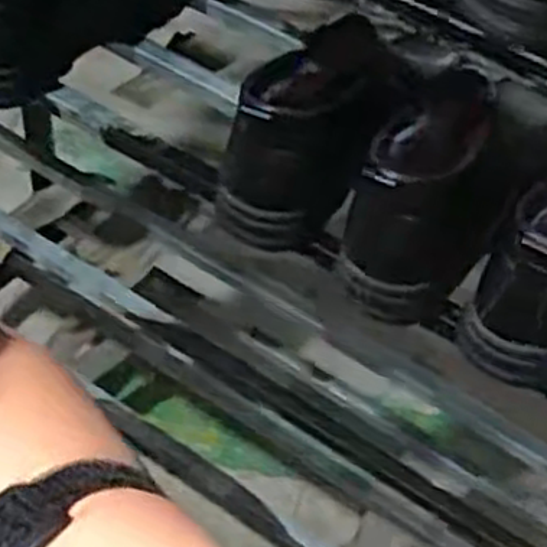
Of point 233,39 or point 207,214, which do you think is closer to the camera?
point 233,39

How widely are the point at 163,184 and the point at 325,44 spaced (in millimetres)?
406

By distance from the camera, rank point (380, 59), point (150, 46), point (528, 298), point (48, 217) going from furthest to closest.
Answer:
point (48, 217)
point (150, 46)
point (380, 59)
point (528, 298)

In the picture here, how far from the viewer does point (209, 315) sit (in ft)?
4.233

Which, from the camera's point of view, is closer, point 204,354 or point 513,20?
point 513,20

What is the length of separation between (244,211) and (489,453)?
0.578m

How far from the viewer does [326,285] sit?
1.048 meters

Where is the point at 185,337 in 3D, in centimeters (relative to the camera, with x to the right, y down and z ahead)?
(-8.8, 6.4, 100.0)

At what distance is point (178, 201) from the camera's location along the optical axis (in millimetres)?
1149

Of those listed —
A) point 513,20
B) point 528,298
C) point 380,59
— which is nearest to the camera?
point 513,20

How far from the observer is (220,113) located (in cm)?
90.0

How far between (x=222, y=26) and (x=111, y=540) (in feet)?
2.463

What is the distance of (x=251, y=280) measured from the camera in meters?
1.048

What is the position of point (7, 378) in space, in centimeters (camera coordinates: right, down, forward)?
(-9.8, 3.9, 36.9)

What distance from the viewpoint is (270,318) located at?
1274mm

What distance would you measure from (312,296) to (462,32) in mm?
504

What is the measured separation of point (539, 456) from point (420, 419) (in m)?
0.318

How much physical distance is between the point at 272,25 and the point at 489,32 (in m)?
0.405

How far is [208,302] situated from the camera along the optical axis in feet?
4.247

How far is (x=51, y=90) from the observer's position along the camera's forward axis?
87.9 cm

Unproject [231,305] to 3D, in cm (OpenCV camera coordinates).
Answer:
(-5.4, 4.1, 128.8)

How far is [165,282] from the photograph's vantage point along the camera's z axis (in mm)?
1293

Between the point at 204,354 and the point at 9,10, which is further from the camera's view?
the point at 204,354
